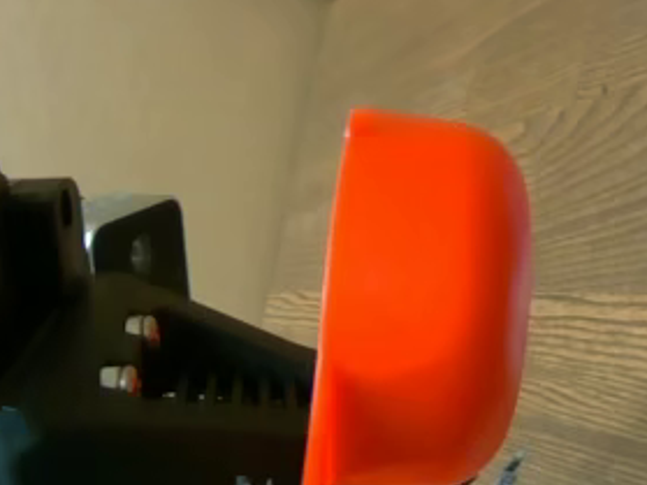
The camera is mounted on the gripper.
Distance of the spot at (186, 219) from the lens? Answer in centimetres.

around 86.6 centimetres

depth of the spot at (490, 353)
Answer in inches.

around 3.5 inches

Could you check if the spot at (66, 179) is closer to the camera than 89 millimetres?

no

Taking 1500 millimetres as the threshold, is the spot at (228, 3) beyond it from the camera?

no

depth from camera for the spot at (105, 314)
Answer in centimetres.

around 13.2 centimetres

